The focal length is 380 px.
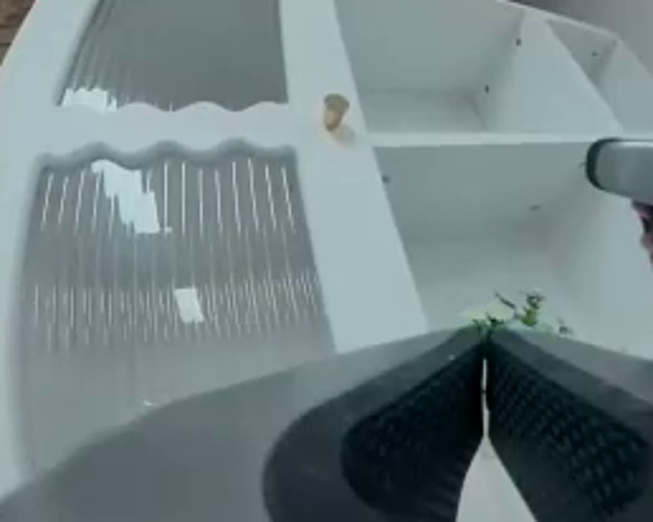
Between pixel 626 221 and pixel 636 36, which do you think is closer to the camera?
pixel 626 221

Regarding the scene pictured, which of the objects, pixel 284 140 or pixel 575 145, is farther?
pixel 575 145

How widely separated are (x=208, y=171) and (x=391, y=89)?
500 millimetres

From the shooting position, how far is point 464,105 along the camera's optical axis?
718 millimetres

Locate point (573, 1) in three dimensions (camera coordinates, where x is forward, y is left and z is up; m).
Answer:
(0.945, -0.830, 0.908)

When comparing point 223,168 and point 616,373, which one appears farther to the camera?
point 223,168

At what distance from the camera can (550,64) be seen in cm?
50.5

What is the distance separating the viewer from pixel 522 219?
1.931 feet

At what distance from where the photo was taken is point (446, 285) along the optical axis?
546 millimetres

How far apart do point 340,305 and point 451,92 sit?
634 millimetres

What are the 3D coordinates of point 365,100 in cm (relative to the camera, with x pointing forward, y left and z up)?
(67.3, -6.0, 29.1)

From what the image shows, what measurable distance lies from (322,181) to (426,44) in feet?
1.537

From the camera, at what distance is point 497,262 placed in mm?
575

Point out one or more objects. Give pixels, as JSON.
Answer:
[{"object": "door", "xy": [165, 252]}]

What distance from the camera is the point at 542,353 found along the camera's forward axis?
94 mm

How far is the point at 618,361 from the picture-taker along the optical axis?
0.076 meters

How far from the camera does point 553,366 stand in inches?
3.35

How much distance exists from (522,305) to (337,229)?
0.415 meters
